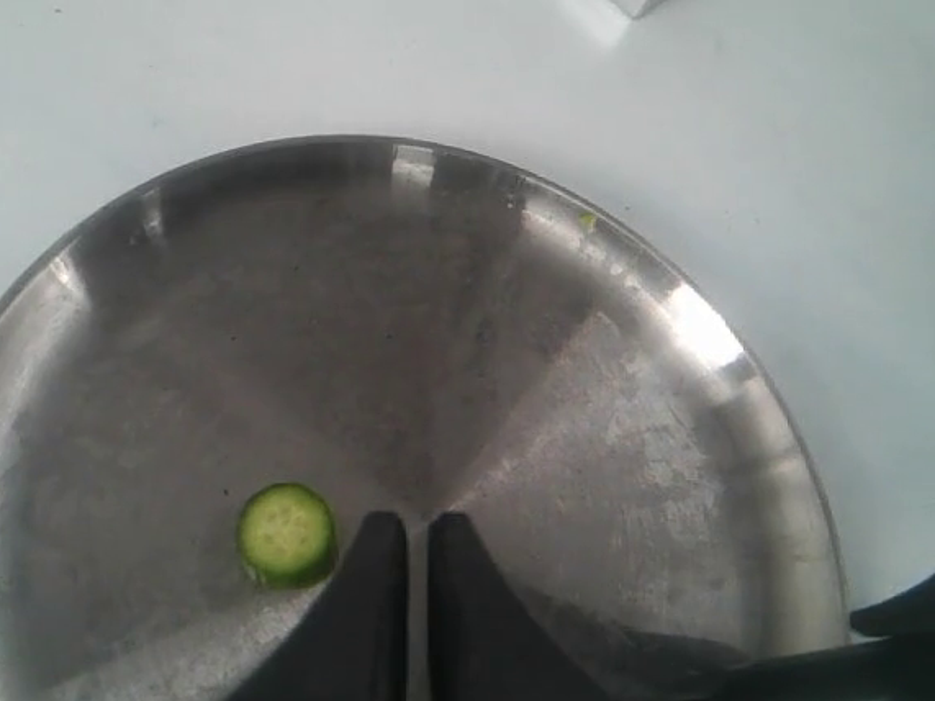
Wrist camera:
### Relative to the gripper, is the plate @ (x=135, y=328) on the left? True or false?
true

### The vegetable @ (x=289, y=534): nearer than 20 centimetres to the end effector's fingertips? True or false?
true

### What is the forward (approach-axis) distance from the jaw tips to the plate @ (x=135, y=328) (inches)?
4.8 inches

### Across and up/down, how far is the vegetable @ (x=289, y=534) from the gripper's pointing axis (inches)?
left: 1.3 inches and down: 1.9 inches

